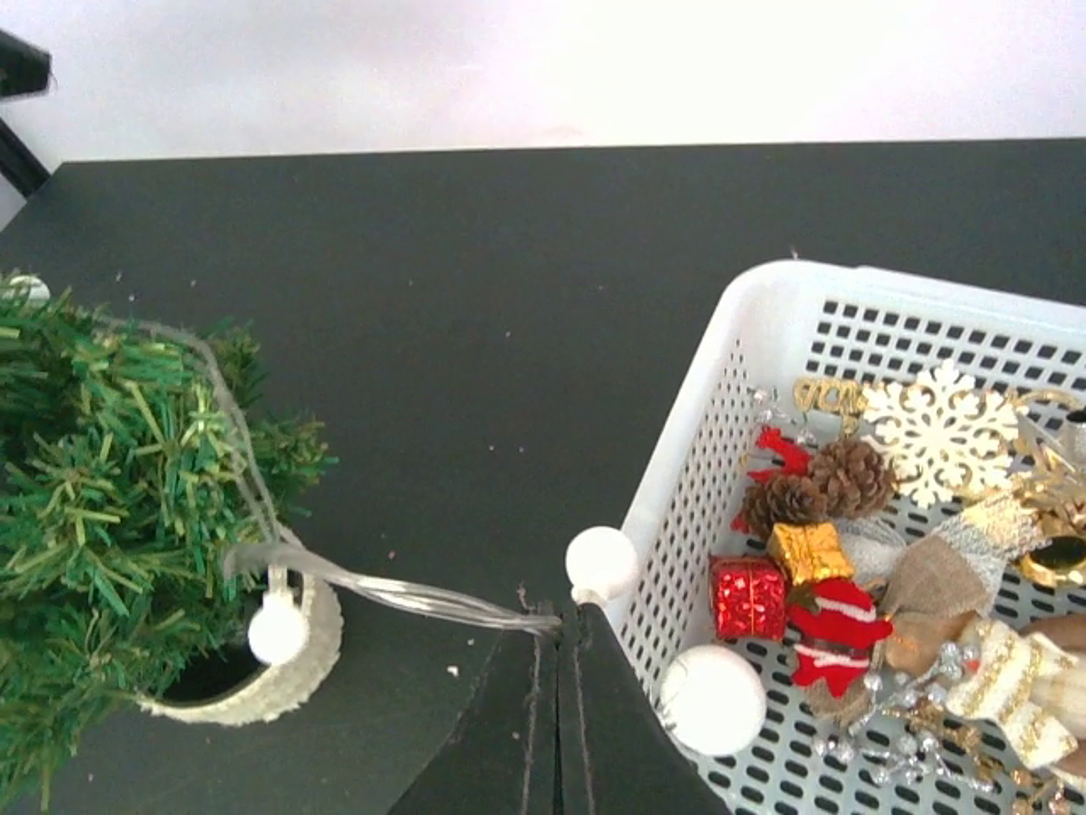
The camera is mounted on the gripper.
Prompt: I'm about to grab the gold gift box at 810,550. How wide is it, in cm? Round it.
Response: 3 cm

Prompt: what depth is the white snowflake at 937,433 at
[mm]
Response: 364 mm

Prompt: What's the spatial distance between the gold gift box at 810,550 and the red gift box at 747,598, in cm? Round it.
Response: 4 cm

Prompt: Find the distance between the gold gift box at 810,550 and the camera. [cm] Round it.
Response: 34 cm

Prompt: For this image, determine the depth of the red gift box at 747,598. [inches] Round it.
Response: 13 in

